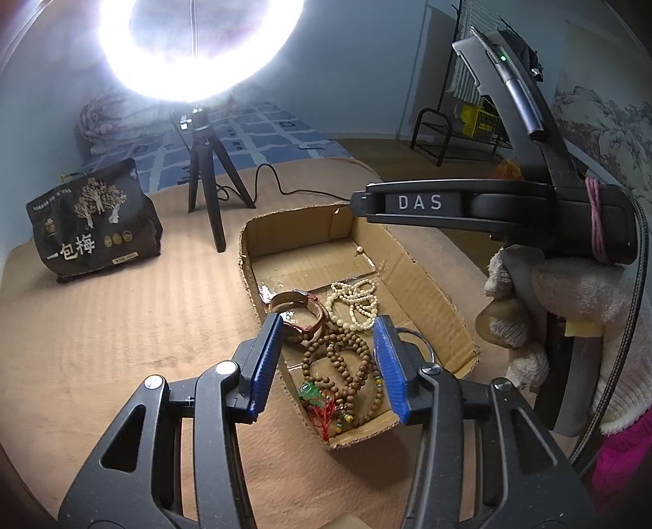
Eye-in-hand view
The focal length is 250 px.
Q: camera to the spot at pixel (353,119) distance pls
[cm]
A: Roughly 173 centimeters.
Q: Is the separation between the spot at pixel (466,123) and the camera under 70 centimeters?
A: Nope
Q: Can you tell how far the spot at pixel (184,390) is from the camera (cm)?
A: I'd estimate 6 centimeters.
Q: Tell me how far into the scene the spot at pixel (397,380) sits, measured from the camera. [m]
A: The spot at pixel (397,380) sits about 0.07 meters away.
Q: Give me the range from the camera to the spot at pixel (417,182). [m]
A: 0.10 meters or so.
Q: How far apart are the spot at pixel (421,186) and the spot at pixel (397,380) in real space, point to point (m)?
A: My estimate is 0.08 meters.
